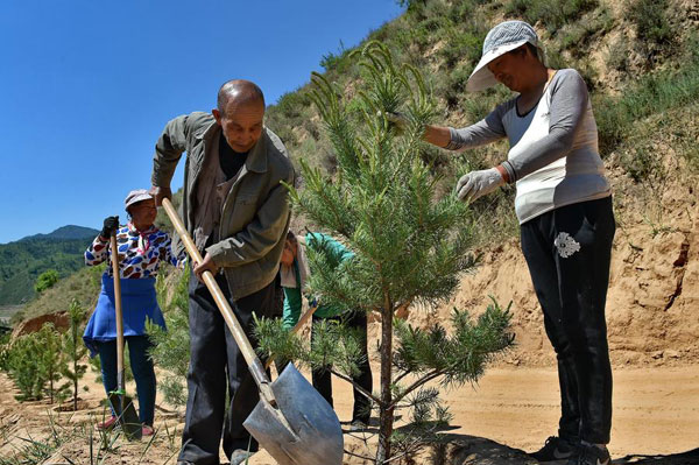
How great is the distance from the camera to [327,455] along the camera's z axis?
96.5 inches

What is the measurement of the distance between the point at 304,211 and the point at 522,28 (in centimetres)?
127

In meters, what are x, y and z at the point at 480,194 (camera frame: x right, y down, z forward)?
(0.53, -0.15, 2.46)

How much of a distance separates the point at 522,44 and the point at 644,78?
7664 millimetres

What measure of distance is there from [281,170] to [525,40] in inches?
54.5

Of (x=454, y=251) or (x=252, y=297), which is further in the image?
(x=252, y=297)

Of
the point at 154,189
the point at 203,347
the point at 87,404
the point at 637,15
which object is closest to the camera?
the point at 203,347

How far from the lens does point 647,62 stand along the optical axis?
9805mm

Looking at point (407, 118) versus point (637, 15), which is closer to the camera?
point (407, 118)

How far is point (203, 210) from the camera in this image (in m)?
3.42

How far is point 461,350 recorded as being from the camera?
9.05 ft

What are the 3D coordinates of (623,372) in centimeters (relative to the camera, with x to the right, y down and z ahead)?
(275, 140, 610)

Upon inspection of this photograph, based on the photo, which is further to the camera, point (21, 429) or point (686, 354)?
point (686, 354)

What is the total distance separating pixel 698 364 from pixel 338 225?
15.6 ft

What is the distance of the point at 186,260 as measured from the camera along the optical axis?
3936 mm

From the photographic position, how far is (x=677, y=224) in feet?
21.5

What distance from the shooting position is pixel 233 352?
3.24m

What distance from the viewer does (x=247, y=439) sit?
3367 mm

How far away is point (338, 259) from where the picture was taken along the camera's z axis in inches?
119

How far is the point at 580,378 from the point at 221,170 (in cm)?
207

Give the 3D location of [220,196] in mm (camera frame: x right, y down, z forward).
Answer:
(-697, -195, 3301)

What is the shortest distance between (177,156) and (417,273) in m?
1.86

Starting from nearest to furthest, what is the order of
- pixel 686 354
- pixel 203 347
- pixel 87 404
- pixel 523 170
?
1. pixel 523 170
2. pixel 203 347
3. pixel 686 354
4. pixel 87 404
